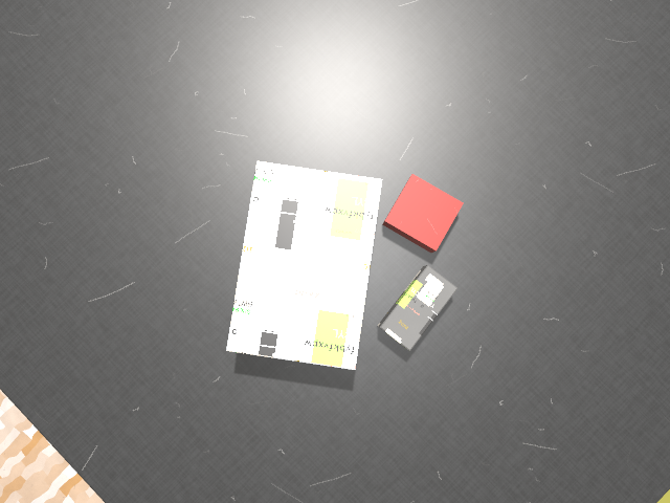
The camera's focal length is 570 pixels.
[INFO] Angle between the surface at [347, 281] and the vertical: 90°
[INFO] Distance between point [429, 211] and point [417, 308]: 7.4 cm
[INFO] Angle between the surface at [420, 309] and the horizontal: 0°
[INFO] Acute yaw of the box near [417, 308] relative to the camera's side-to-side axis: 52°
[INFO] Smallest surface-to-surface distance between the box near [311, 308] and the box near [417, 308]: 1.5 cm
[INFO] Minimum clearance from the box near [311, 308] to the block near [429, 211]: 0.7 cm
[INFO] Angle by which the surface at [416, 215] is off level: 0°
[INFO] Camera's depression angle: 85°
